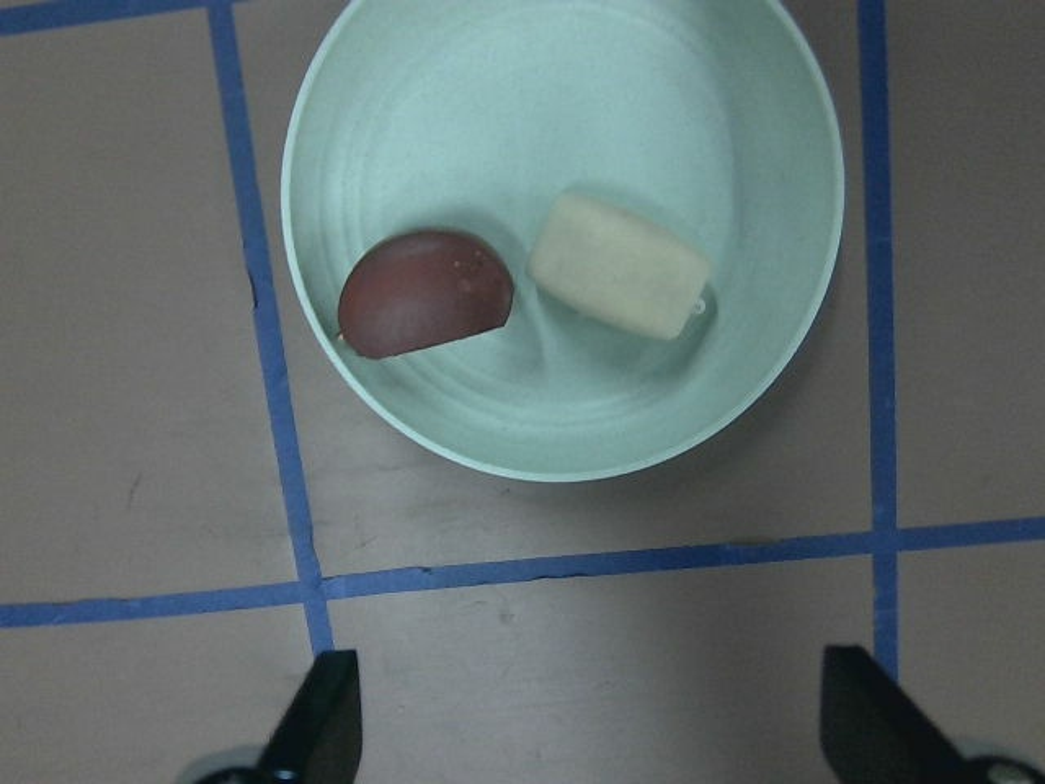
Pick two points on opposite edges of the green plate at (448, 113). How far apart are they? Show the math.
True size: about 19.6 cm
Opposite edges: (286, 240), (838, 240)
Apparent size = 838 - 286 = 552 px
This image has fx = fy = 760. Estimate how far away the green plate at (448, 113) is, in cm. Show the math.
Distance = focal length * true size / apparent size = 760 * 19.6 / 552 = 27.0 cm
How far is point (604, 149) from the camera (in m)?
0.28
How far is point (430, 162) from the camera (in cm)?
28.7
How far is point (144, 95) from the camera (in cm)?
29.0
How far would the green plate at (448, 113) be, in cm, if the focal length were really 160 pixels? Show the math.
Distance = focal length * true size / apparent size = 160 * 19.6 / 552 = 5.7 cm
